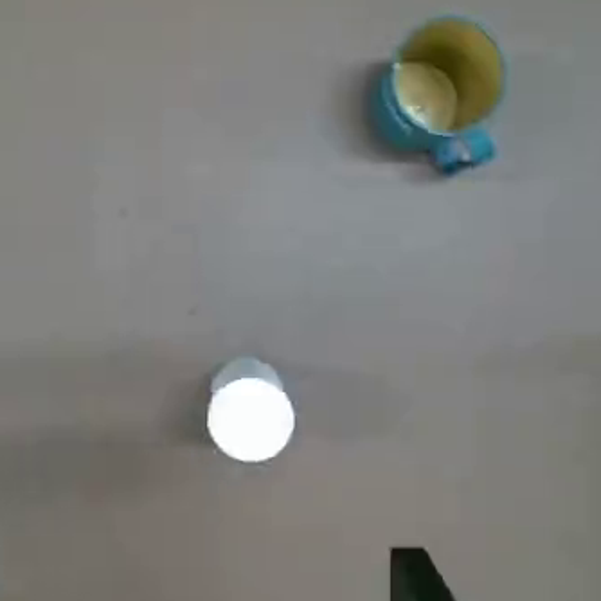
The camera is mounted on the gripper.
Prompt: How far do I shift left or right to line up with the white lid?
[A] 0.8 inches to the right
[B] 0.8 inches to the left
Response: [A] 0.8 inches to the right

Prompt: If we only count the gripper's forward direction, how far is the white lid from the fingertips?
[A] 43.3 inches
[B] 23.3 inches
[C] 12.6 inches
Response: [C] 12.6 inches

